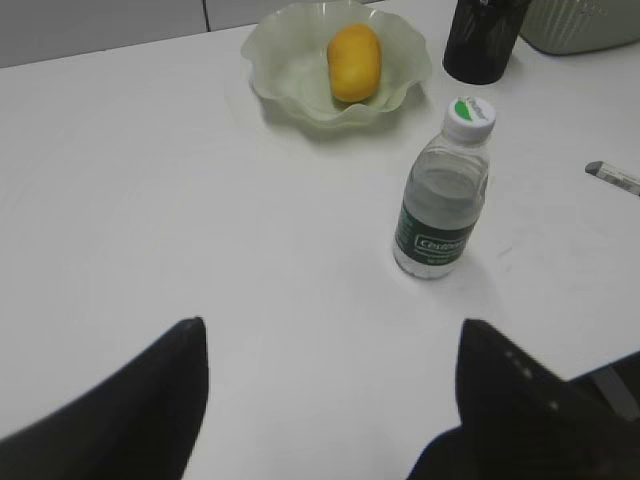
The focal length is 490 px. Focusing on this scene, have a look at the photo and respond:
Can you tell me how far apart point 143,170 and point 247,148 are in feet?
0.35

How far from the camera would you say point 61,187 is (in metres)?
0.49

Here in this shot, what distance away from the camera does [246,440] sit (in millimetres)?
348

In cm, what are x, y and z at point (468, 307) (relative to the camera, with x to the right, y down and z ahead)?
(12.5, 7.2, 41.7)

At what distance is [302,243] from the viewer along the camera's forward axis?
453 millimetres

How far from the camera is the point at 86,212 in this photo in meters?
0.47

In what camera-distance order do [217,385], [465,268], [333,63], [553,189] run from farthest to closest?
[333,63] > [553,189] > [465,268] > [217,385]

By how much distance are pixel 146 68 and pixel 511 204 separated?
0.45 m

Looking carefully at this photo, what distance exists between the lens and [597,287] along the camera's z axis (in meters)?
0.43

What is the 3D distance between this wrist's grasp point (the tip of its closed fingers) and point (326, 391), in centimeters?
26.7

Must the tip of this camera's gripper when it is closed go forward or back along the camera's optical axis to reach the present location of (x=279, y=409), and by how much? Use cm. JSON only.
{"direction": "forward", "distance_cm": 24.2}

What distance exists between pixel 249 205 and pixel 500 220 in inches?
9.57

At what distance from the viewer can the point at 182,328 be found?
110 mm

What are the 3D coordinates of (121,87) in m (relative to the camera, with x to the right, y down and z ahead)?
(-0.234, -0.159, 0.583)

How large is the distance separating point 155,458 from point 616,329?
1.390ft

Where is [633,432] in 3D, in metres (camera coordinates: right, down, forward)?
(0.046, 0.031, 0.073)

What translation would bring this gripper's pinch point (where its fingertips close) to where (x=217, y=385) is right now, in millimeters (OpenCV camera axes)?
(-80, 87, 251)

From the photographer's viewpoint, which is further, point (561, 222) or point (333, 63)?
point (333, 63)

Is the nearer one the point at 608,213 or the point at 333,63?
the point at 608,213

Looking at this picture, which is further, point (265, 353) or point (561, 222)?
point (561, 222)

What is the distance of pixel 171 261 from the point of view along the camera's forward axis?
437mm

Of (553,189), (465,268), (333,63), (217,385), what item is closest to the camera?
(217,385)

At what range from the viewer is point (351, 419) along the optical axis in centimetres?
35.9

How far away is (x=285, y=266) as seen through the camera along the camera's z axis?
1.432ft

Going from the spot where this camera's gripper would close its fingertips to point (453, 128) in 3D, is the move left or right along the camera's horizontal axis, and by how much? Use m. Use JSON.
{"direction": "right", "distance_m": 0.084}

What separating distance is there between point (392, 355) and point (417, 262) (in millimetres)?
79

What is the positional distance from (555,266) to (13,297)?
46.8cm
